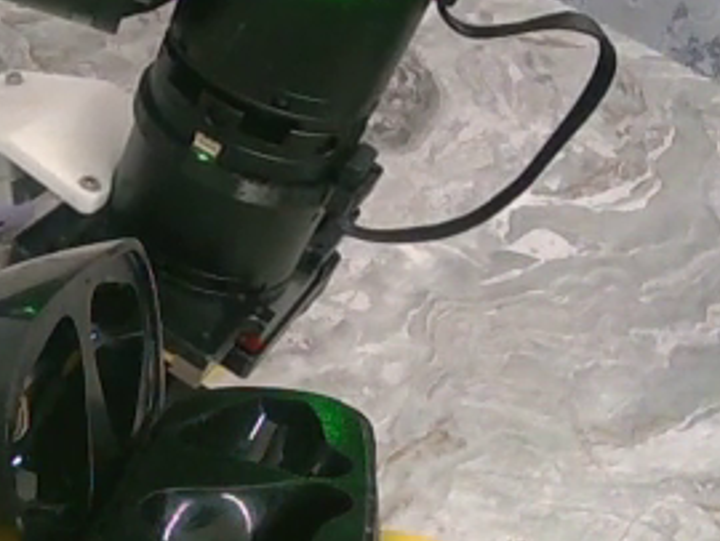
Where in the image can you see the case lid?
[9,417]

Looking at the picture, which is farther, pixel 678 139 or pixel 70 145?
pixel 678 139

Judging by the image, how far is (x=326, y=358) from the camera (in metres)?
0.422

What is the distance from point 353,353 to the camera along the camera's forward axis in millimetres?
428

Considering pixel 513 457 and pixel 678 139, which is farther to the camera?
pixel 678 139

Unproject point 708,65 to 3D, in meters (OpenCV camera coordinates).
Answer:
(0.235, -0.141, 0.749)

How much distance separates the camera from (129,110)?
12.22 inches

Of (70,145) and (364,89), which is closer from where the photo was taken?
(364,89)

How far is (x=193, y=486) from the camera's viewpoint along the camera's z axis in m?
0.079

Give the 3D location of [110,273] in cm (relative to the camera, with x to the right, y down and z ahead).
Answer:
(-2.0, 0.0, 8.4)

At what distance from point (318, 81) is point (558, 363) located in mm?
253

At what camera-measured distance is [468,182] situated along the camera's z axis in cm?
52.8

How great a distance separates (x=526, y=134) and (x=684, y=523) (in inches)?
8.95

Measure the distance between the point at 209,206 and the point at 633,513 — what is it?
0.772ft

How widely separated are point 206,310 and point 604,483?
0.212 metres

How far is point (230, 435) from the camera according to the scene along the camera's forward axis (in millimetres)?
91

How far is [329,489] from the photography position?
3.19 inches

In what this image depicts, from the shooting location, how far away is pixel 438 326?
45.3 centimetres
